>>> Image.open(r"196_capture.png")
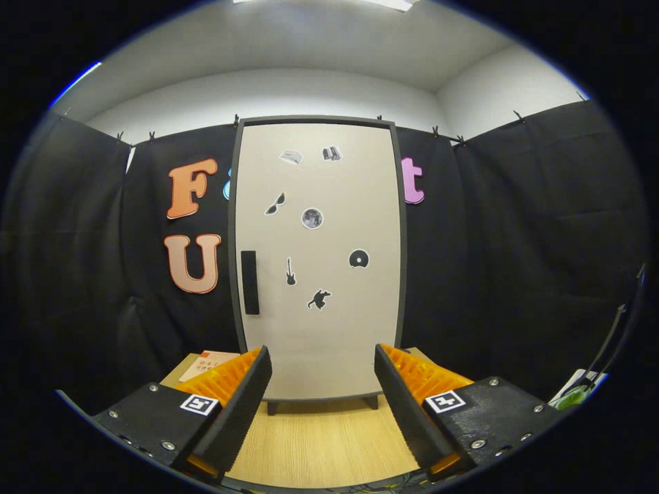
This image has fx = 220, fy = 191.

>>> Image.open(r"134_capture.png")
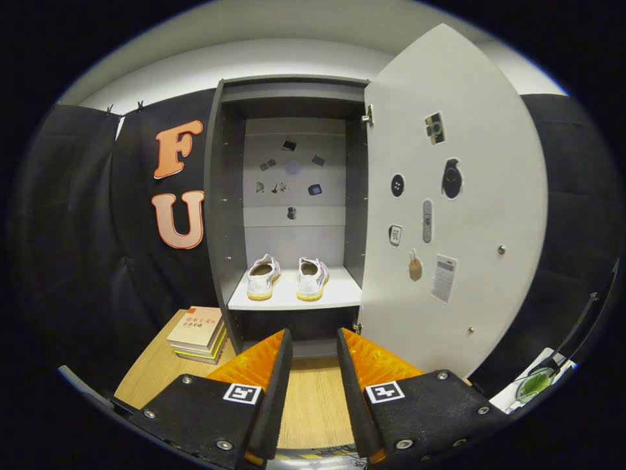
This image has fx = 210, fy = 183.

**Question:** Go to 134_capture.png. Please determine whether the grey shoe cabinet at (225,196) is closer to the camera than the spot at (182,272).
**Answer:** yep

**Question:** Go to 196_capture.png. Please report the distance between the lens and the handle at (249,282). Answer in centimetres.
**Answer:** roughly 40.2 centimetres

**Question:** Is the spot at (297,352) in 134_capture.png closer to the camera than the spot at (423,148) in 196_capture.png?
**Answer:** yep

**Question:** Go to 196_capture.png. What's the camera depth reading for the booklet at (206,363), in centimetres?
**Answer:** roughly 57.6 centimetres

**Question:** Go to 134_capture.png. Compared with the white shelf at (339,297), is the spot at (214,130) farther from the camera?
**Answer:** nope

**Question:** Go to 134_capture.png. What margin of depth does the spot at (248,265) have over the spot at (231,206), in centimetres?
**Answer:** roughly 16.9 centimetres

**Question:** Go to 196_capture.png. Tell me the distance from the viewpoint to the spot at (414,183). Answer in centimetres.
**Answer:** roughly 109.7 centimetres

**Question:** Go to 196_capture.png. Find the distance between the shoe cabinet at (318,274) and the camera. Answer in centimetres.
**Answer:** roughly 43.8 centimetres

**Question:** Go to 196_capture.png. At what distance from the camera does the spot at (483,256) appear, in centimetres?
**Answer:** roughly 101.8 centimetres

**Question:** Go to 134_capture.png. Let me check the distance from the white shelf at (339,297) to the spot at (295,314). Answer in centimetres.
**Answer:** roughly 28.3 centimetres

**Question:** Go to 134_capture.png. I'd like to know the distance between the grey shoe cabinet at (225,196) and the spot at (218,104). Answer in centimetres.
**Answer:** roughly 26.2 centimetres

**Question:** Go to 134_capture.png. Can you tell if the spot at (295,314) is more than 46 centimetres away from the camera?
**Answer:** yep

